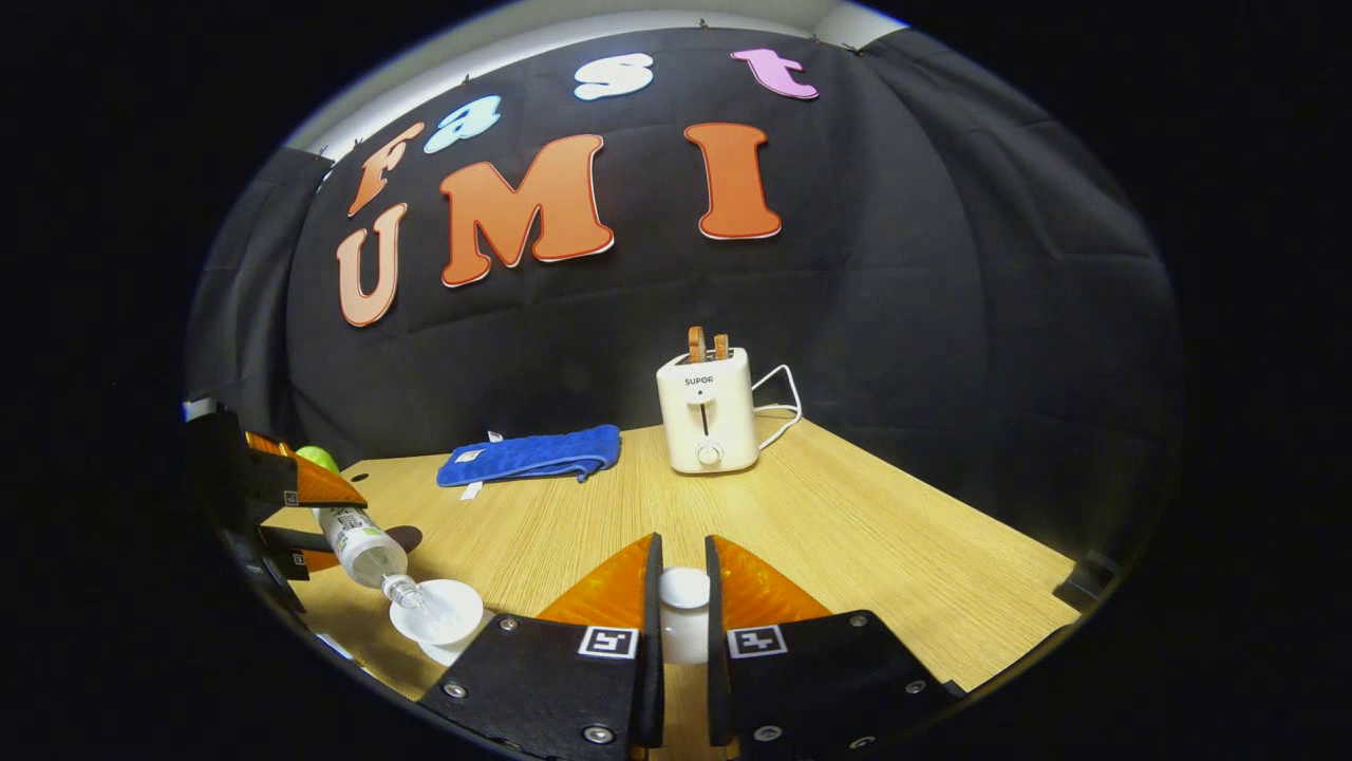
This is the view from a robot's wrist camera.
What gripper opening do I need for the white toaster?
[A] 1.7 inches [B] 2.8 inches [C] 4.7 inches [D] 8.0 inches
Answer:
C
